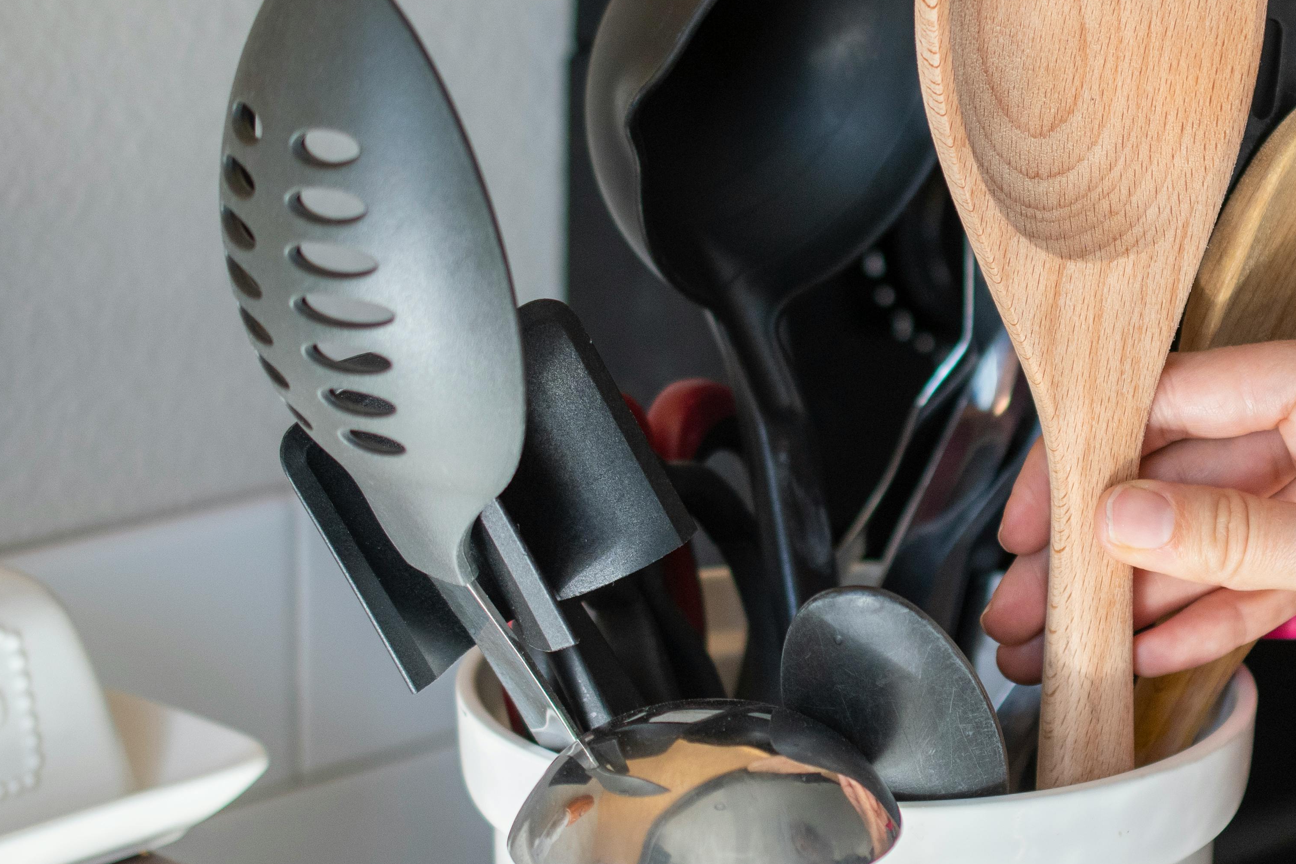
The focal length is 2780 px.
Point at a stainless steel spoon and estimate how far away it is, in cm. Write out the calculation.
Pixel: (705, 808)
Edges: (512, 826), (888, 790)
Size in pixels = sqrt((888 - 512)^2 + (826 - 790)^2) = 378 px
Actual size: about 6.6 cm
Distance from the camera = focal length * actual size / size in pixels = 2780 * 6.6 / 378 = 48.5 cm
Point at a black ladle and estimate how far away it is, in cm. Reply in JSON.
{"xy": [763, 139], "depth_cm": 62.0}
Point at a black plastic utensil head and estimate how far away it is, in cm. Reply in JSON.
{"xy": [371, 256], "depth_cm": 47.8}
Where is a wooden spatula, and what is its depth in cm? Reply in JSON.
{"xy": [1094, 137], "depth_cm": 55.0}
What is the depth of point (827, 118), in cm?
62.4
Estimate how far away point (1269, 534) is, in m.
0.542
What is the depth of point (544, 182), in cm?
75.7
